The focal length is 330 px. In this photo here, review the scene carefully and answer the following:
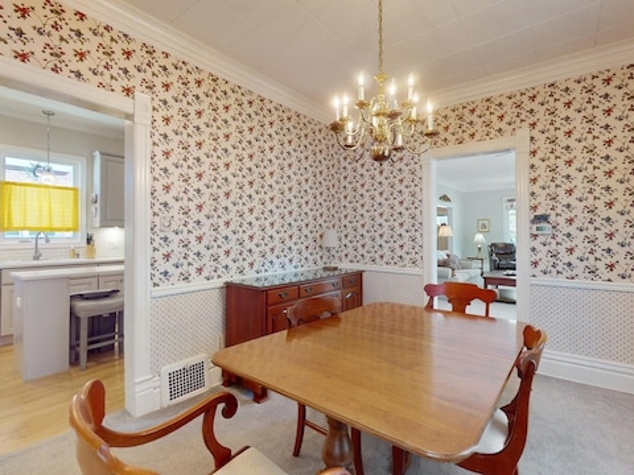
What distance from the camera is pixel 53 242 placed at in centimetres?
462

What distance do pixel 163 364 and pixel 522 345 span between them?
2.37 meters

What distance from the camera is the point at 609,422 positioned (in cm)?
210

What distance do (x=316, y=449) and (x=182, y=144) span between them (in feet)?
7.59

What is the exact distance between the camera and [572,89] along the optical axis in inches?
107

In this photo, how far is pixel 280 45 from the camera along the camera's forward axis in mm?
2608

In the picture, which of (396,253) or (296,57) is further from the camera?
(396,253)

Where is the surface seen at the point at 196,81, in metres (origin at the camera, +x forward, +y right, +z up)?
(2.70, -0.96, 1.25)

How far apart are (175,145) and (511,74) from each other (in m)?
2.97

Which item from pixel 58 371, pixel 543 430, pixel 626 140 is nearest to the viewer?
pixel 543 430

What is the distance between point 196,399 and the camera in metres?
2.65

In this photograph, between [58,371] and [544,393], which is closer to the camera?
[544,393]

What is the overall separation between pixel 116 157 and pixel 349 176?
328 cm

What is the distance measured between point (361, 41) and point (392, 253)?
2.11m

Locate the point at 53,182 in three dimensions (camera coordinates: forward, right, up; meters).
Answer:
(4.59, -3.53, 0.74)

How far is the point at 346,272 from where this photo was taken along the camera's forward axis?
11.8 ft

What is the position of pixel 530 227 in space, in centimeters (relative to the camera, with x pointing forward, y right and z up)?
(291, 192, 9)

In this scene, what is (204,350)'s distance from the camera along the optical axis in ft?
9.11

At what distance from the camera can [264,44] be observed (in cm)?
260

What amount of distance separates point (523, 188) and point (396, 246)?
1331mm

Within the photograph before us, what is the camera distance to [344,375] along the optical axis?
47.0 inches

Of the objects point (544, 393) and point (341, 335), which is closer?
point (341, 335)

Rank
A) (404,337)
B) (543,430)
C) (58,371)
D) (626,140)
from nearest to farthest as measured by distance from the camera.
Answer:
1. (404,337)
2. (543,430)
3. (626,140)
4. (58,371)
